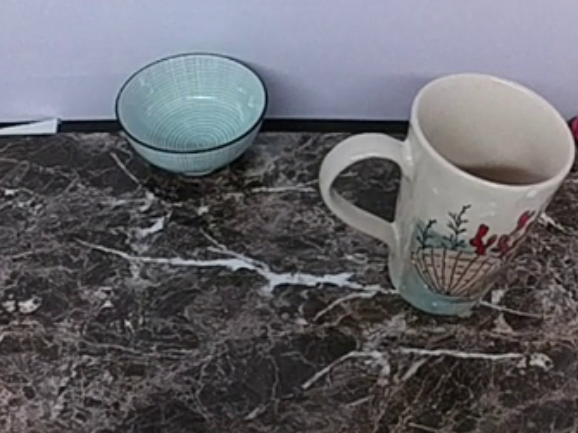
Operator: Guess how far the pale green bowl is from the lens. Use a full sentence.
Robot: The camera is separated from the pale green bowl by 45.3 cm.
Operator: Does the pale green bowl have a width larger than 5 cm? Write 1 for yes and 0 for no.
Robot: 1
